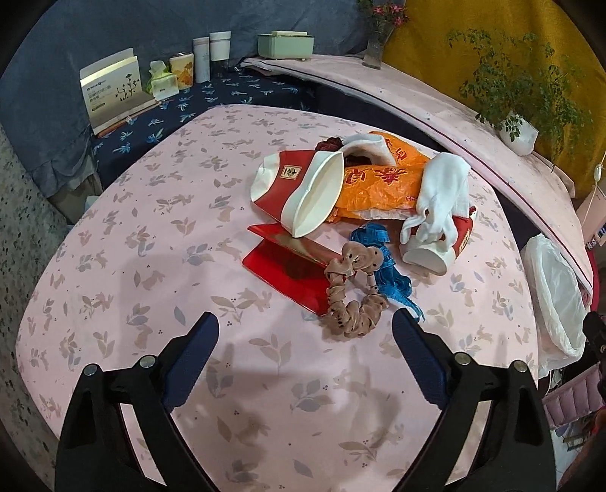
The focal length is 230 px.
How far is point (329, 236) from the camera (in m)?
0.24
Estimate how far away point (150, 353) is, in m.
0.15
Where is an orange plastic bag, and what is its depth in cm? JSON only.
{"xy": [369, 187], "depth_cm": 21.1}
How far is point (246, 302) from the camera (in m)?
0.19
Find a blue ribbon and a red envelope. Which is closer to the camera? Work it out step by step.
Blue ribbon: pixel (394, 286), depth ≈ 19.2 cm
Red envelope: pixel (291, 263), depth ≈ 21.6 cm
Compare the depths: 19.2 < 21.6
Answer: blue ribbon
